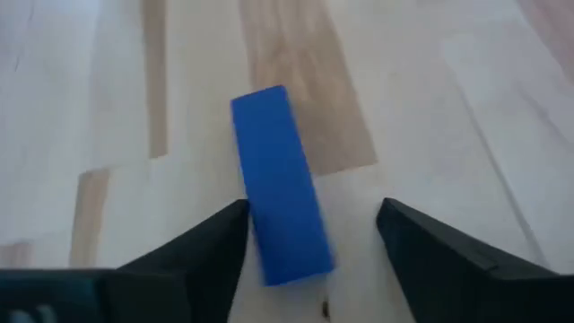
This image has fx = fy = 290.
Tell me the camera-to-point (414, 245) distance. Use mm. 84 millimeters
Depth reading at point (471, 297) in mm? 63 millimeters
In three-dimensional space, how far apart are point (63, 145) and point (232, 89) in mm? 72 millimeters
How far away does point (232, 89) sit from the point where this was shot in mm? 123 millimeters
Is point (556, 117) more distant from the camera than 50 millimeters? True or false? True
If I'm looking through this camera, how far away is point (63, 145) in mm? 117 millimeters
